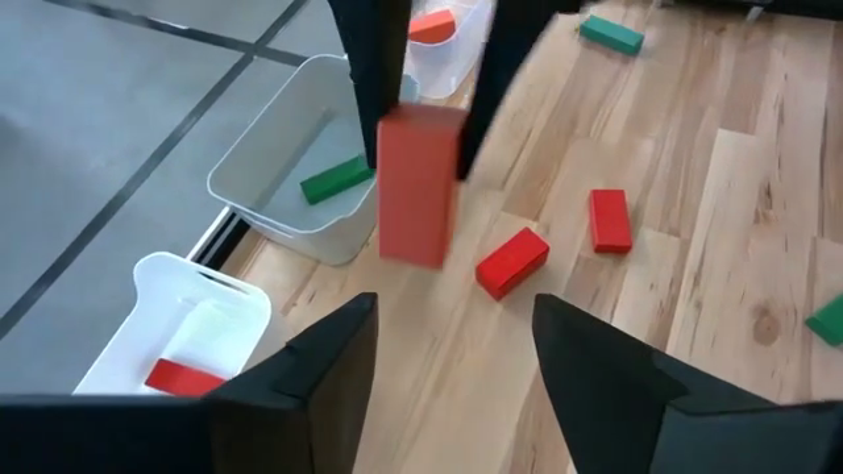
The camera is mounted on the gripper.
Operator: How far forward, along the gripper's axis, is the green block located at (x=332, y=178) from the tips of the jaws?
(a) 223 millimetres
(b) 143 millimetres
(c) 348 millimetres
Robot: (c)
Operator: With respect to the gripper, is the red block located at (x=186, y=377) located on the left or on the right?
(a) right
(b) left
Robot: (b)
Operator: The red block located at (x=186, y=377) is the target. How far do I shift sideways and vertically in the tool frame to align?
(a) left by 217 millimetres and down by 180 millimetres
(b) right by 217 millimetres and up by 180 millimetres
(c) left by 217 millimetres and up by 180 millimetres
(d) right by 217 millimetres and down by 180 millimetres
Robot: (a)
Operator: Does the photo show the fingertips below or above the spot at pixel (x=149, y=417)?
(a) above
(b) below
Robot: (a)
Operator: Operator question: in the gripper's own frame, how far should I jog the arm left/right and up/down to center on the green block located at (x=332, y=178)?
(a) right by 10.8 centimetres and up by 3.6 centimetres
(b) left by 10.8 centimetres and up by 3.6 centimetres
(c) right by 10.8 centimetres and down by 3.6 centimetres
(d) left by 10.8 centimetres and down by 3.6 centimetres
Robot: (d)
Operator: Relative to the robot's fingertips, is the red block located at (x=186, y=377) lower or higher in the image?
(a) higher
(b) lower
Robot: (b)
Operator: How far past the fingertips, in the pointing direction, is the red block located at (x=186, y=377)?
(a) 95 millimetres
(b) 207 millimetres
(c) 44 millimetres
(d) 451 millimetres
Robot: (b)
